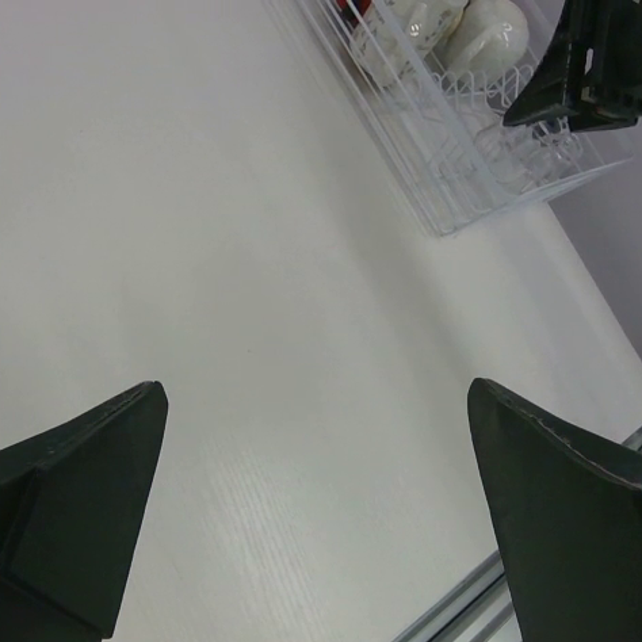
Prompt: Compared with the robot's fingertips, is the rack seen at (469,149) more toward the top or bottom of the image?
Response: top

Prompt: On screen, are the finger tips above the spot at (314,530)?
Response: yes

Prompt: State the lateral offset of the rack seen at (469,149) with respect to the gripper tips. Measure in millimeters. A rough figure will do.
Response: 148 to the right

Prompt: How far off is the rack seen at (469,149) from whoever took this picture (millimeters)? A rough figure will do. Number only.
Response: 511

